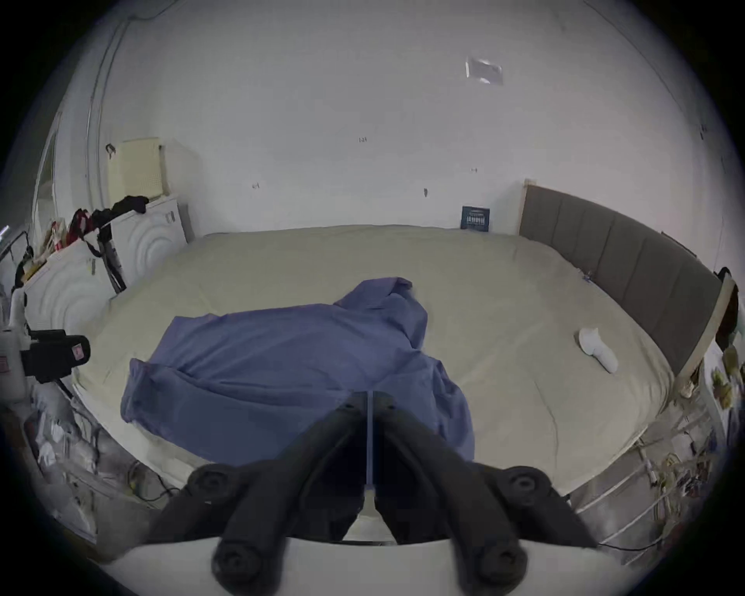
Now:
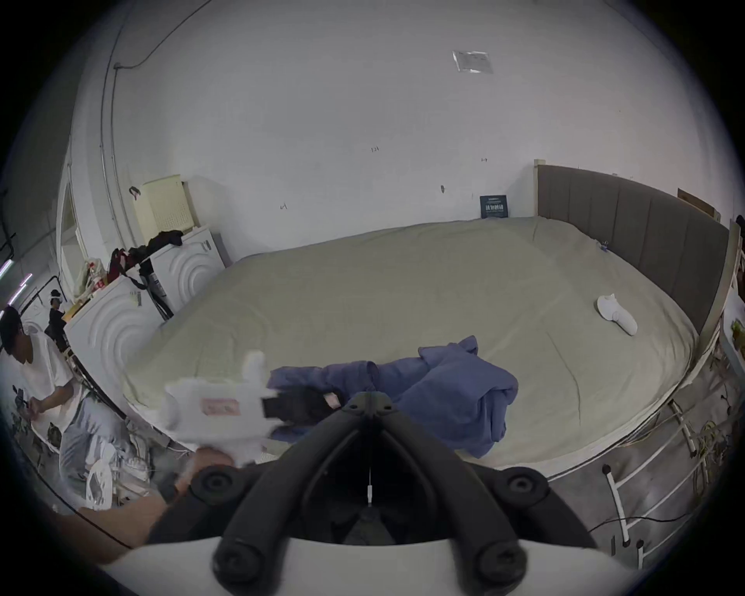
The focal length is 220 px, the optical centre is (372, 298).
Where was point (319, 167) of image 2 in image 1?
[301, 150]
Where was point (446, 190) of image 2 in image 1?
[429, 194]
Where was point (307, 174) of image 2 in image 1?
[287, 154]
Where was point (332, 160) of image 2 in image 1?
[316, 144]
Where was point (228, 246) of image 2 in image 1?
[193, 220]
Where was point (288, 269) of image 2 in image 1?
[249, 253]
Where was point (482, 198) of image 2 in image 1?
[465, 208]
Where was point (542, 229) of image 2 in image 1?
[523, 250]
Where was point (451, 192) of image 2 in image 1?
[433, 197]
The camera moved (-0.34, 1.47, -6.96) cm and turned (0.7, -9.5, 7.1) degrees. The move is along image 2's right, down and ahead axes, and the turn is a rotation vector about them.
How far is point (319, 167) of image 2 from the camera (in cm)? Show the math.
Match in image 1: (301, 150)
Lens distortion: too large to triangulate
Depth by eye ≈ 114.3 cm
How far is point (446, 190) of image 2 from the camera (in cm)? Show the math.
Match in image 1: (429, 194)
Lens distortion: too large to triangulate
Depth by eye ≈ 114.5 cm
